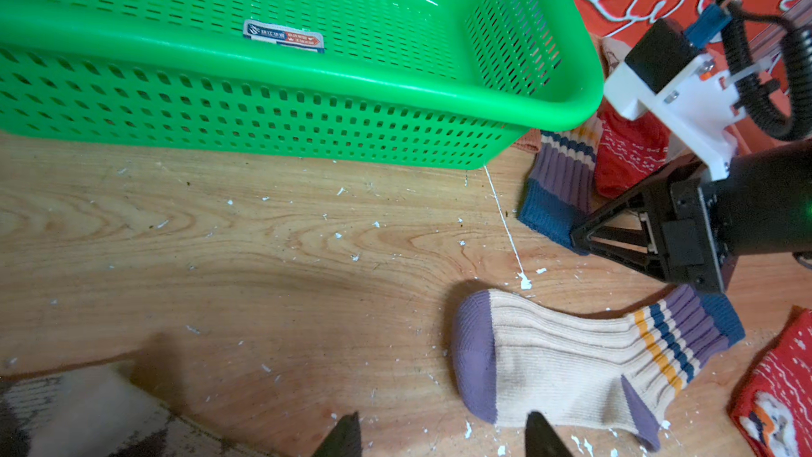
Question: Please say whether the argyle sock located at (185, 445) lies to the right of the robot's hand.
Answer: No.

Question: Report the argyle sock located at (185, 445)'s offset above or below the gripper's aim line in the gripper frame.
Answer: Down: 0.042 meters.

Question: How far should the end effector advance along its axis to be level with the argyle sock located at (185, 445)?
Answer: 0.022 meters.

